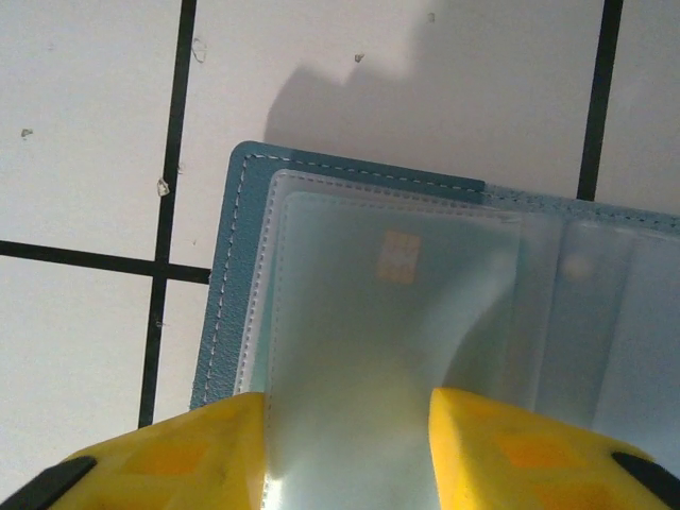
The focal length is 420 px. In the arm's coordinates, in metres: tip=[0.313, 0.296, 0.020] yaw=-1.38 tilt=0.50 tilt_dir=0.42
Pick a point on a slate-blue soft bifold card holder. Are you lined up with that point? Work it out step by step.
Slate-blue soft bifold card holder: at (228, 266)
Spot straight below the gripper: (349, 414)
Gap right in the image ≈ -0.030 m
Gap up in the image ≈ 0.034 m
Image right, in the arm's axes = (cos(yaw), sin(yaw)) = (cos(-1.38), sin(-1.38)) = (0.190, -0.982)
Image up, in the arm's axes = (-sin(yaw), cos(yaw)) = (0.982, 0.190)
Move = gap right · image right + gap up · image up = -0.030 · (0.190, -0.982) + 0.034 · (0.982, 0.190) = (0.028, 0.036) m
New position = tip + move = (0.313, 0.296) + (0.028, 0.036) = (0.341, 0.332) m
Distance to move = √(0.028² + 0.036²) = 0.046 m
Lined up (within 0.02 m)? 0.046 ≥ 0.02, so no
